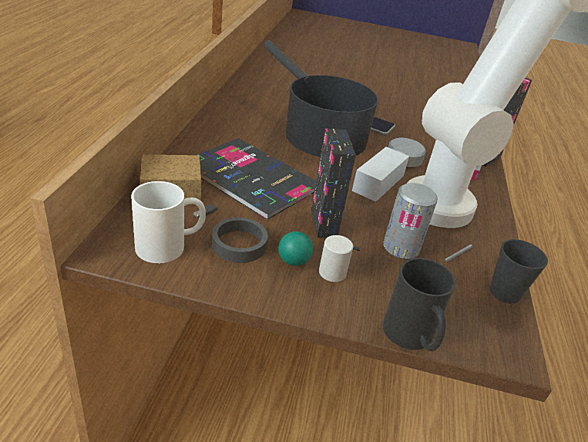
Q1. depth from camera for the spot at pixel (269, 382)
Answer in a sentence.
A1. That's 149.9 centimeters.

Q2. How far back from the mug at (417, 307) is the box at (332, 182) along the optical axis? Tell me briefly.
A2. 16.1 centimeters farther.

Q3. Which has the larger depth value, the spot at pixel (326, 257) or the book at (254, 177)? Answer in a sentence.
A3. The book at (254, 177) is further away.

